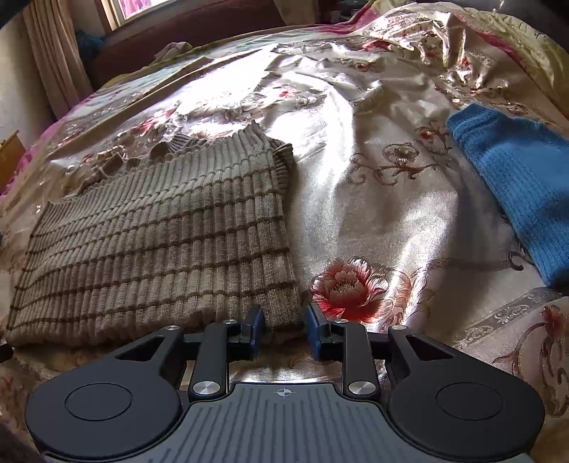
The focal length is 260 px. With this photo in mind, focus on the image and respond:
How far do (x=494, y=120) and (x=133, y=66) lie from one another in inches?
90.89

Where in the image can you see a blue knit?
(516, 178)

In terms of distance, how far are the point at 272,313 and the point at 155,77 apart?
1.016 meters

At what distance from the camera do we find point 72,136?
0.585 m

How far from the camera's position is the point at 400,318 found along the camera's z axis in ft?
0.454

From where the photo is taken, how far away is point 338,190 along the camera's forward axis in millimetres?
222

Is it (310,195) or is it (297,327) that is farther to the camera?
(310,195)

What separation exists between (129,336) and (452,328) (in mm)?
226

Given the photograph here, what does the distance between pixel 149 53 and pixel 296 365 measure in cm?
227.8

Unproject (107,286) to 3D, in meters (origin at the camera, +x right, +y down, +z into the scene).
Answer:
(-0.155, 0.035, 0.191)

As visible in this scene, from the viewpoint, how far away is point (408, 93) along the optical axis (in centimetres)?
36.1

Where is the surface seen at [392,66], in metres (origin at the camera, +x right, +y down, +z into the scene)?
(0.216, -0.364, 0.419)

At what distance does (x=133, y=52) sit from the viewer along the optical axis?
1.412m

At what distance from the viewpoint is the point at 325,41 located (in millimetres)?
615

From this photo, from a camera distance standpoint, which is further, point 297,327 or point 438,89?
point 438,89

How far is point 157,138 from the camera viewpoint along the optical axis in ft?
1.235

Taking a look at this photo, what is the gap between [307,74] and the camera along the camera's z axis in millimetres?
434

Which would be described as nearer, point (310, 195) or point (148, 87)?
point (310, 195)
